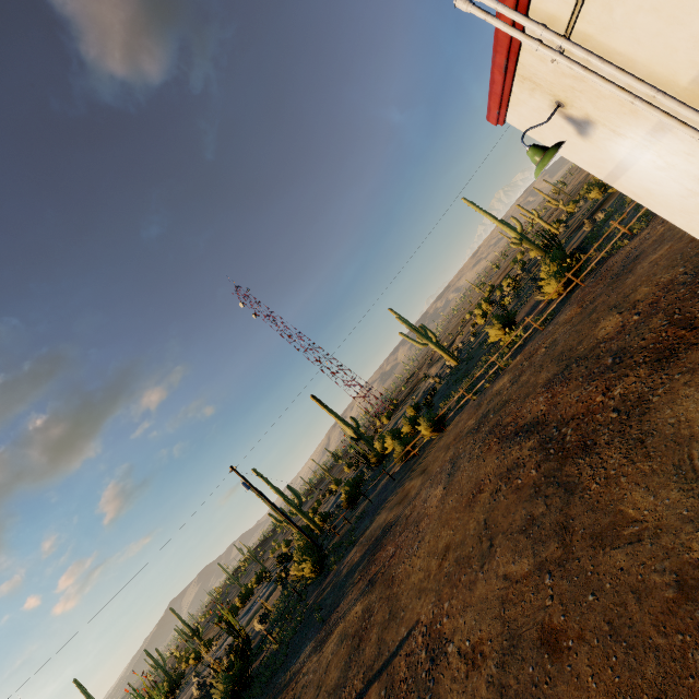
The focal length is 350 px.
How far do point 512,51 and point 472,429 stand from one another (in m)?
13.5

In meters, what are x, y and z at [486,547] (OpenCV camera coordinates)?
(2.92, 4.23, 7.45)

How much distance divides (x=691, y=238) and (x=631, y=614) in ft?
31.9

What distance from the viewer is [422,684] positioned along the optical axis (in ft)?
20.7

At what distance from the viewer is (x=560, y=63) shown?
3.31 m

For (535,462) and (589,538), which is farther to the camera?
(535,462)

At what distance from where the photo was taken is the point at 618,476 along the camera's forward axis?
18.3 feet

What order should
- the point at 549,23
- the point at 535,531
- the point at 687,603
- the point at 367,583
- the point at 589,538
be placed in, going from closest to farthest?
the point at 549,23, the point at 687,603, the point at 589,538, the point at 535,531, the point at 367,583

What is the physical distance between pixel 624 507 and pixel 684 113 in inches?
197

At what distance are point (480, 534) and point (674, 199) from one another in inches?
286

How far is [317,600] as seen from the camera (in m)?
17.3

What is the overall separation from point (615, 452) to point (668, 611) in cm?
280

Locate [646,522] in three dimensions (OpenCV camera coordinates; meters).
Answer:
(3.94, 2.30, 4.64)

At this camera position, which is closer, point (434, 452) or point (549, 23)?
point (549, 23)

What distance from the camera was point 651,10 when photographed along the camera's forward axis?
2.34 m

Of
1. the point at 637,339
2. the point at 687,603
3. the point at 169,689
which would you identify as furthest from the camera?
the point at 169,689

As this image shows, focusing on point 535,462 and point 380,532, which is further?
point 380,532

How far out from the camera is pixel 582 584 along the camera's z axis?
4828mm

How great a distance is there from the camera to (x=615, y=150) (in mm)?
3990

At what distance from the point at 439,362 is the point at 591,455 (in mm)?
74022

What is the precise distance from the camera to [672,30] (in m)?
2.37

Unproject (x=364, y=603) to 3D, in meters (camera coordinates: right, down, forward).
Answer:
(0.49, 8.43, 11.60)

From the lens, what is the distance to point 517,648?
16.5 ft
